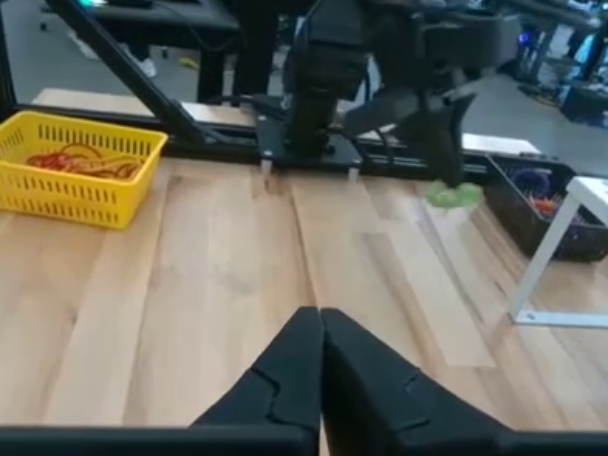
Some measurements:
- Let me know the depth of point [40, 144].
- around 50.3 centimetres
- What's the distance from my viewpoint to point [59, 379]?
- around 31.1 centimetres
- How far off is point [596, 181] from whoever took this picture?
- around 37.9 centimetres
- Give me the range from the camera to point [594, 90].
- around 375.0 centimetres
